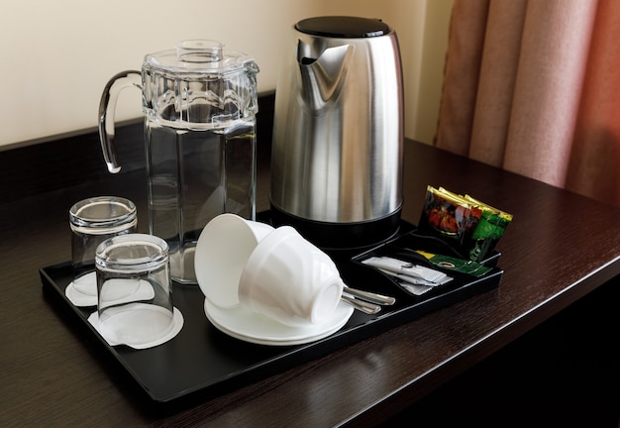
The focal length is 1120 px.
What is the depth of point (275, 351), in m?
1.006
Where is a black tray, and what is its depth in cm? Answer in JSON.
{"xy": [254, 361], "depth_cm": 99.3}
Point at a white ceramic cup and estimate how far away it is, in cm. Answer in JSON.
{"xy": [290, 280], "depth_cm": 99.3}
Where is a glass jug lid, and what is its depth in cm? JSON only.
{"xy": [199, 58], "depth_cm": 110.9}
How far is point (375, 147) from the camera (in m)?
1.155
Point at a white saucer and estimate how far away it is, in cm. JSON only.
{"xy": [271, 328], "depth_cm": 102.3}
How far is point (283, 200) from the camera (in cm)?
118.7
